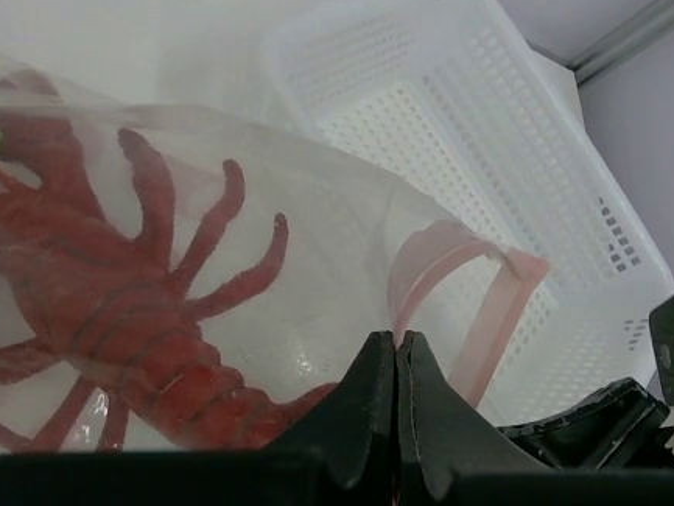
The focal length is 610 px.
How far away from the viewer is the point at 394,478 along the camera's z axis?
9.3 cm

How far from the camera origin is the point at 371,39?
456mm

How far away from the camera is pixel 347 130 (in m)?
0.51

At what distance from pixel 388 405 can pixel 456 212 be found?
45.9 cm

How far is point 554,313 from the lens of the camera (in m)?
0.56

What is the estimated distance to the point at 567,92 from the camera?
732 mm

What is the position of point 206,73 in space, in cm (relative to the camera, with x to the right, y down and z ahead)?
(-9.5, -13.1, 46.0)

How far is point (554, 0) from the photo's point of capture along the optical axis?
686mm

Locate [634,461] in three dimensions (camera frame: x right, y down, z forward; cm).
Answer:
(9.5, 6.7, 18.5)

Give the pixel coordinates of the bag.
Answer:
(330, 231)

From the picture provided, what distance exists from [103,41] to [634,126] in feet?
1.93

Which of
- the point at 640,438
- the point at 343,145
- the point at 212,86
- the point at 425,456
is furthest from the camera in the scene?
the point at 343,145

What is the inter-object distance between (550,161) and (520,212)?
0.06 m

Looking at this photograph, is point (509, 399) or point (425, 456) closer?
point (425, 456)

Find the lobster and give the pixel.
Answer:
(120,299)

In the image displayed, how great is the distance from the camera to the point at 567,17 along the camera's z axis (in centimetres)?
71.0

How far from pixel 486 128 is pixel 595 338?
21.0 cm

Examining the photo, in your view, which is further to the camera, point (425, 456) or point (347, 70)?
point (347, 70)

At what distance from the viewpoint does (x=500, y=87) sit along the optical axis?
525mm

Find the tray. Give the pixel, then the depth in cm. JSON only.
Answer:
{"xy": [463, 98], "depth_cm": 54.7}
